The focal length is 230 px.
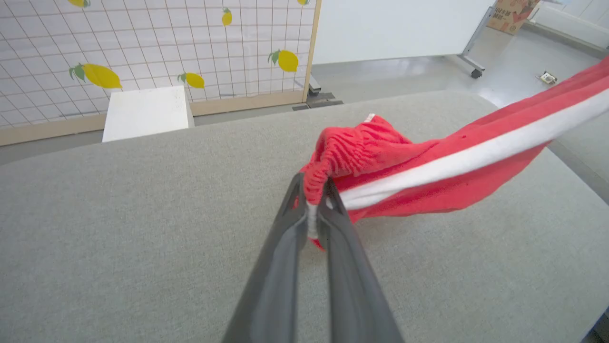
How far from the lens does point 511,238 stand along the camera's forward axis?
329 millimetres

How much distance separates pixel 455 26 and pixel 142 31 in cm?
155.1

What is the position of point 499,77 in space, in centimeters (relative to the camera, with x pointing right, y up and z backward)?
(133.9, 57.4, -153.8)

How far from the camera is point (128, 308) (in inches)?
8.55

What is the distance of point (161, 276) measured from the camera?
0.781ft

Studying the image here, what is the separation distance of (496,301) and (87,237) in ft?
1.62

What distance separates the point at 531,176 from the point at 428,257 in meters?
0.31

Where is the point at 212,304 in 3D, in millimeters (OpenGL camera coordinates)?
(-92, -144, -229)

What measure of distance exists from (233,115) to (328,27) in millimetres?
582

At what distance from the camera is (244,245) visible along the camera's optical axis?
269 mm

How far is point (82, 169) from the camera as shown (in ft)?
1.03

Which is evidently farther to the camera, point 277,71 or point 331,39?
point 331,39

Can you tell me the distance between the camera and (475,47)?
178.9 cm

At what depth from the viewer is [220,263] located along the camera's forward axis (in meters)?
0.25

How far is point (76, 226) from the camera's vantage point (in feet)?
0.85

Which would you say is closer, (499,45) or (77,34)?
(77,34)

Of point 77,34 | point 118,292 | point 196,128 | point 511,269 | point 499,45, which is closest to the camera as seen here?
point 118,292
